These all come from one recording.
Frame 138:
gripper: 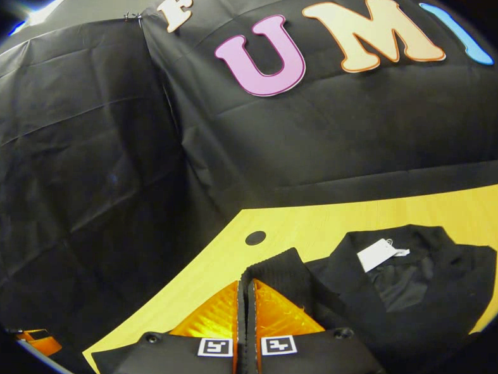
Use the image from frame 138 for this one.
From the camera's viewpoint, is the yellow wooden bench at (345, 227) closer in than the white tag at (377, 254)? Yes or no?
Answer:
no
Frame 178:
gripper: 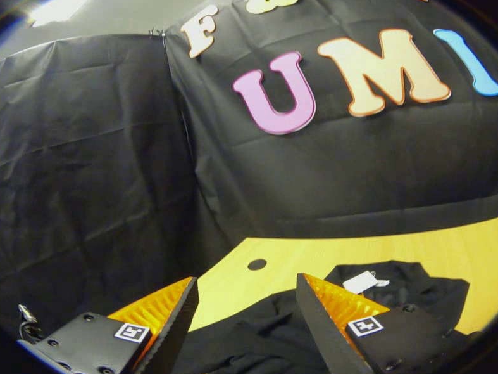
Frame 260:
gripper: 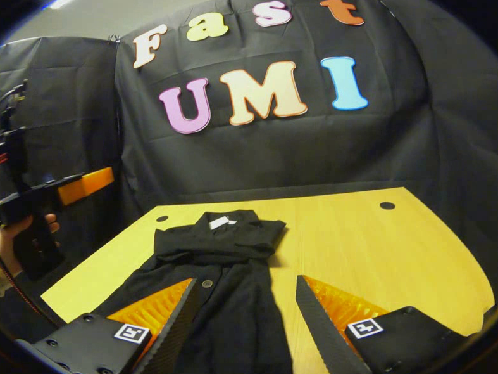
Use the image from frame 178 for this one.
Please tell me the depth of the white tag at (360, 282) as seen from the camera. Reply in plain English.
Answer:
Measured from the camera, the white tag at (360, 282) is 318 mm away.
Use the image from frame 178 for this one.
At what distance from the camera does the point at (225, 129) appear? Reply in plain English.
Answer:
The point at (225, 129) is at a depth of 797 mm.
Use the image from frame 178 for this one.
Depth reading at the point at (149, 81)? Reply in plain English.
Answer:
The range from the camera to the point at (149, 81) is 784 mm.
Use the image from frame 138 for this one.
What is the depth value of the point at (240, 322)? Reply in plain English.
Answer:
The estimated depth of the point at (240, 322) from the camera is 78 mm.
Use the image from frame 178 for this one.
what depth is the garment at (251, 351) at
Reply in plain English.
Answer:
Looking through the camera, the garment at (251, 351) is about 228 mm away.
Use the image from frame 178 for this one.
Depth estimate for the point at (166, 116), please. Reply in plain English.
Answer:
The depth of the point at (166, 116) is 848 mm.
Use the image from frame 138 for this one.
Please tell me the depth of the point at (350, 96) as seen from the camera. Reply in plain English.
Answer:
The depth of the point at (350, 96) is 513 mm.
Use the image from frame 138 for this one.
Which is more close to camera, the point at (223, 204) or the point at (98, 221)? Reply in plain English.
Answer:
From the camera's viewpoint, the closer of the point at (223, 204) and the point at (98, 221) is the point at (98, 221).
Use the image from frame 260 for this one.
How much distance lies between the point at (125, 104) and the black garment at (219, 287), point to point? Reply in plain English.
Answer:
Measured in 3D, the distance from the point at (125, 104) to the black garment at (219, 287) is 1182 mm.
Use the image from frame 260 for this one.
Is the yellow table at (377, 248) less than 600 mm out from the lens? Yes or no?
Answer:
yes
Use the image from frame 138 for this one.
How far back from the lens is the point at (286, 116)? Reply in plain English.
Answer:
As far as I can tell, the point at (286, 116) is 641 mm from the camera.
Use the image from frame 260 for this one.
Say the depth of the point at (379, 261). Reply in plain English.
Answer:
The z-distance from the camera to the point at (379, 261) is 337 mm.
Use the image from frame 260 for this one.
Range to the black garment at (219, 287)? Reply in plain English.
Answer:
Measured from the camera, the black garment at (219, 287) is 335 mm away.
